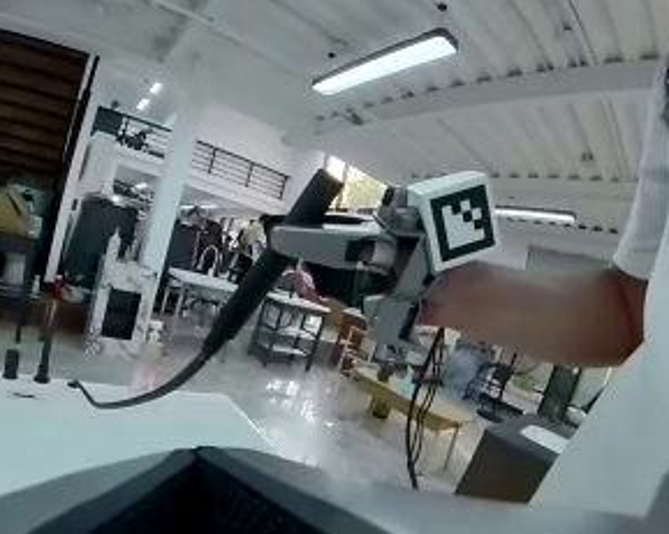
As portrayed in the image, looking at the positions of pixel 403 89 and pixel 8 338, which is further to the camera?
pixel 403 89

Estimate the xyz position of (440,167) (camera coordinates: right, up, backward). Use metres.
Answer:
(1.437, 1.283, -4.852)

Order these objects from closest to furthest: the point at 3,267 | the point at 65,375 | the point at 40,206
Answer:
the point at 65,375, the point at 3,267, the point at 40,206

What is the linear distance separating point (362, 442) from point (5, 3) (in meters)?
4.946

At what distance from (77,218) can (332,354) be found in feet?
12.646

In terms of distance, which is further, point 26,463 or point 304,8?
point 304,8

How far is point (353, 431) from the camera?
2.905 meters

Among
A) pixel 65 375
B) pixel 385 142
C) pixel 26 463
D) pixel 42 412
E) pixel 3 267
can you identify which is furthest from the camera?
pixel 385 142

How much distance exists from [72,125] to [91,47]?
1277mm

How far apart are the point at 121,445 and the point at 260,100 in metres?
3.759

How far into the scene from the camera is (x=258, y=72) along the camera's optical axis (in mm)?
3252

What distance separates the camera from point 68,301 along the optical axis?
2469 mm

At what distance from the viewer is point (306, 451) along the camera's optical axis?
89.58 inches

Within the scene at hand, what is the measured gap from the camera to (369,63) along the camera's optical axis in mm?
2327

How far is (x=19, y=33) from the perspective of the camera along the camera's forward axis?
6.888ft

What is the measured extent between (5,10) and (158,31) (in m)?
1.483

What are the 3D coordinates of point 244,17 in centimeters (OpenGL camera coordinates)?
(-54.4, 197.1, -240.4)

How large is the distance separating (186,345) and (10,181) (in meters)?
2.819

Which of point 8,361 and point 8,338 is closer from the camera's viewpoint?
point 8,361

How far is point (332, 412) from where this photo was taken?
10.423 ft

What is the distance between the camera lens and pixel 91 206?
8.964ft

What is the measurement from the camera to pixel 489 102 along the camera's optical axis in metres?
2.706

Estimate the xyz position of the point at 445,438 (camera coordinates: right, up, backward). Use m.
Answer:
(1.194, -1.654, -3.505)
